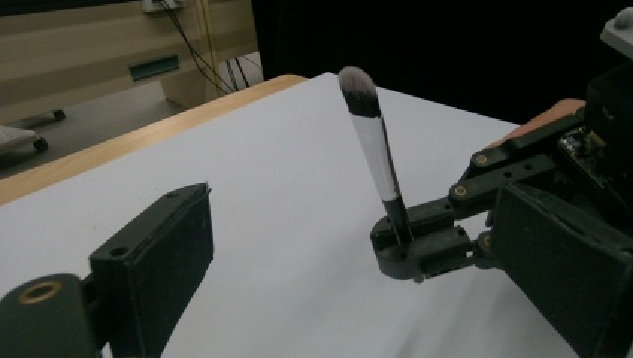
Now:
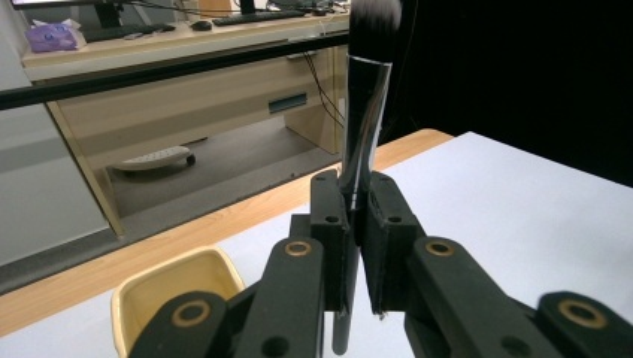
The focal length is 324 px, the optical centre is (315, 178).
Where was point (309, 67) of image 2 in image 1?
[174, 25]
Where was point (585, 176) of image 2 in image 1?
[430, 105]
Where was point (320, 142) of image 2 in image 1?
hidden
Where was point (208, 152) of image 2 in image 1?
[66, 135]
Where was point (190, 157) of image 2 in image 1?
[38, 142]
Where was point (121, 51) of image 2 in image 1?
out of view
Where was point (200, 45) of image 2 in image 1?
out of view
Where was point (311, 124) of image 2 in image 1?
[192, 93]
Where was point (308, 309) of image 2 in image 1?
on the gripper
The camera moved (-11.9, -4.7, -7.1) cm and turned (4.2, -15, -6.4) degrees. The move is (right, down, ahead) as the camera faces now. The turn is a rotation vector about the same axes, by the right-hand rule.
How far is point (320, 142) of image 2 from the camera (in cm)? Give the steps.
In image 1: hidden, so can't triangulate
Depth ≈ 201.8 cm
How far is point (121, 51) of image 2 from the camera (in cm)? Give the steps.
In image 1: out of view, so can't triangulate
Depth ≈ 112.6 cm
